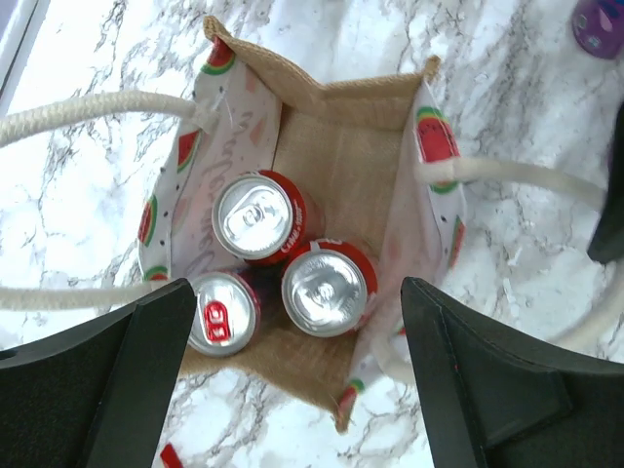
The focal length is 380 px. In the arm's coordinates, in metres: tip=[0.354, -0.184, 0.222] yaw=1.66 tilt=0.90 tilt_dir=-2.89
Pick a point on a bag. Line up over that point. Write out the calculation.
Bag: pixel (336, 136)
Going straight down, the gripper lands at: (331, 269)
Error right in the picture ~ -0.011 m
Error up in the picture ~ 0.112 m
Picture right, in the arm's axes = (cos(yaw), sin(yaw)) = (cos(1.66), sin(1.66)) = (-0.089, 0.996)
Picture up, in the arm's axes = (-sin(yaw), cos(yaw)) = (-0.996, -0.089)
Move = error right * picture right + error up * picture up = -0.011 * (-0.089, 0.996) + 0.112 * (-0.996, -0.089) = (-0.111, -0.021) m
New position = tip + move = (0.354, -0.184) + (-0.111, -0.021) = (0.243, -0.205) m
Length of the move = sqrt((-0.111)**2 + (-0.021)**2) = 0.113 m
Already lined up (within 0.02 m)? 0.113 >= 0.02, so no
